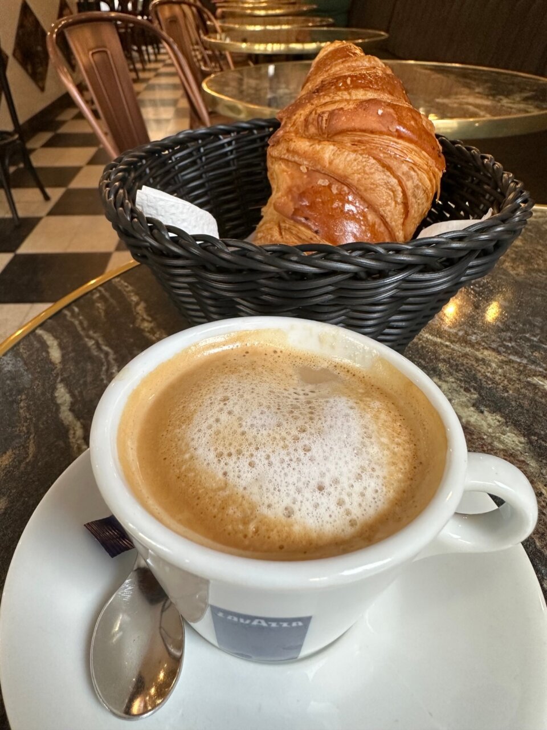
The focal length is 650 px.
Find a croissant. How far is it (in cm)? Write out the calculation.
Location: (350, 158)
Opposite edges: (325, 242), (378, 59)
Span in the image = √((378 - 325)² + (242 - 59)²) = 191 px
Physical span ≈ 9.8 cm
Depth = focal length · physical span / span in the image = 650 · 9.8 / 191 = 33.4 cm
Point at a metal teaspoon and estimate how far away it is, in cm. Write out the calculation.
Location: (137, 647)
Opposite edges: (130, 717), (141, 558)
Span in the image = √((141 - 130)² + (717 - 558)²) = 159 px
Physical span ≈ 4.9 cm
Depth = focal length · physical span / span in the image = 650 · 4.9 / 159 = 20.0 cm
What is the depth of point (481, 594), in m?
0.20
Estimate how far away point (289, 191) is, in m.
0.34
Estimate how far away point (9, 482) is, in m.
0.25
